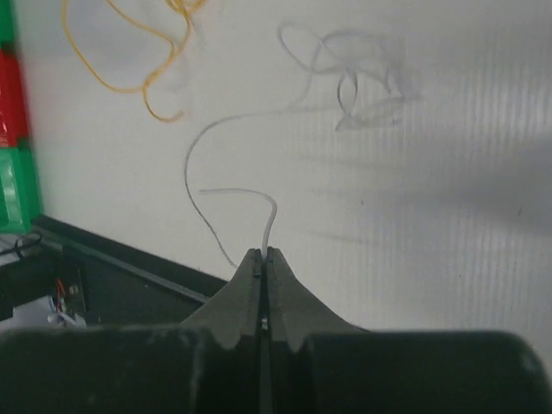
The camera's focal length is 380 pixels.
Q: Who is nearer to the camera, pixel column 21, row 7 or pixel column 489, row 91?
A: pixel column 489, row 91
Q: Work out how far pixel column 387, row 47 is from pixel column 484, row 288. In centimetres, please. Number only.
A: 13.1
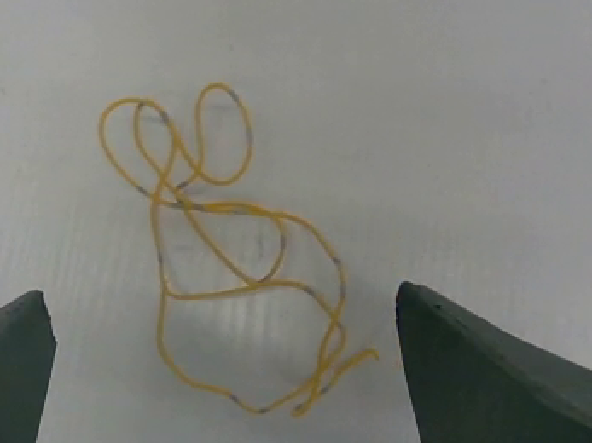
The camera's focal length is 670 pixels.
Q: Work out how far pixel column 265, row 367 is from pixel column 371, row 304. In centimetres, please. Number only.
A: 3.8
